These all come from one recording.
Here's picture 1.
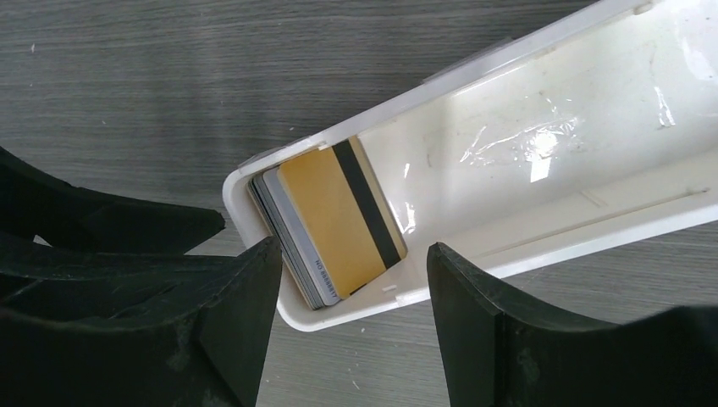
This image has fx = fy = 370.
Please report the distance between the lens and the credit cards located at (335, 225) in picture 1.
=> 0.219 metres.
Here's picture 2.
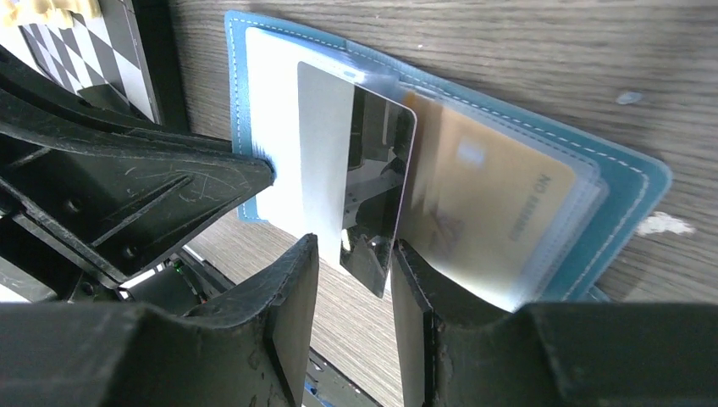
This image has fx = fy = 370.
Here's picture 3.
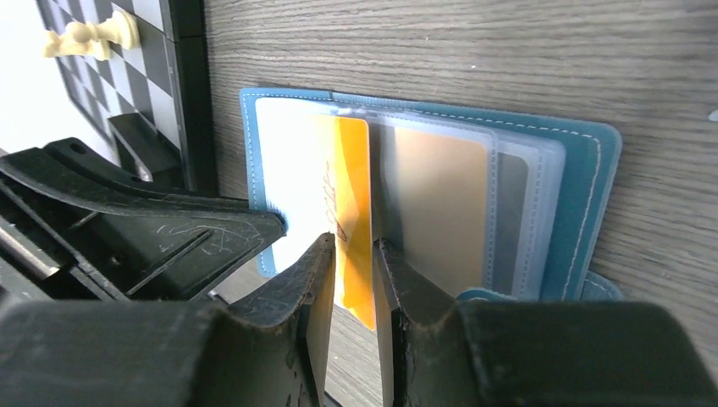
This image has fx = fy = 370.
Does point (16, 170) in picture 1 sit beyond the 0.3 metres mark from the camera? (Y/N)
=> N.
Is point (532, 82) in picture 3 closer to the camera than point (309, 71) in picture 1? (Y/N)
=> Y.
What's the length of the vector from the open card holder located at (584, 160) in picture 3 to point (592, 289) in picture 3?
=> 0.038 metres.
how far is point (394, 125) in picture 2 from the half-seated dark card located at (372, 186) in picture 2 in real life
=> 0.026 metres.
